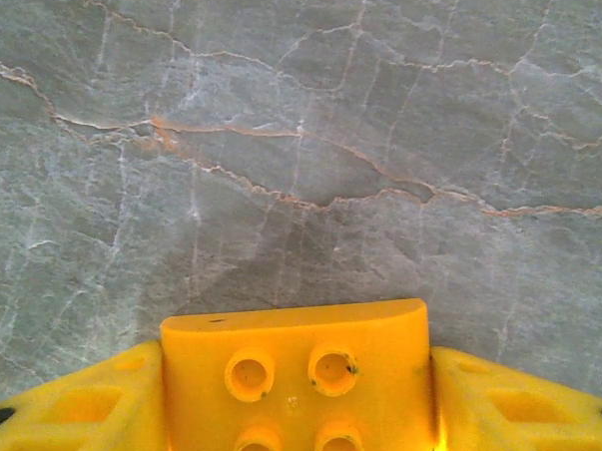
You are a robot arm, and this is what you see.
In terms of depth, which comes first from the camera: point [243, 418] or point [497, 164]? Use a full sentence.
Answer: Comparing point [243, 418] with point [497, 164], the nearer to the camera is point [243, 418].
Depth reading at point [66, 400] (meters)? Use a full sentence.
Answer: Measured from the camera, point [66, 400] is 0.070m away.
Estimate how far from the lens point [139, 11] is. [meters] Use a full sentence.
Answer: Looking through the camera, point [139, 11] is about 0.099m away.
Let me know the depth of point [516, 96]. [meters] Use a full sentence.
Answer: From where the picture was taken, point [516, 96] is about 0.098m away.
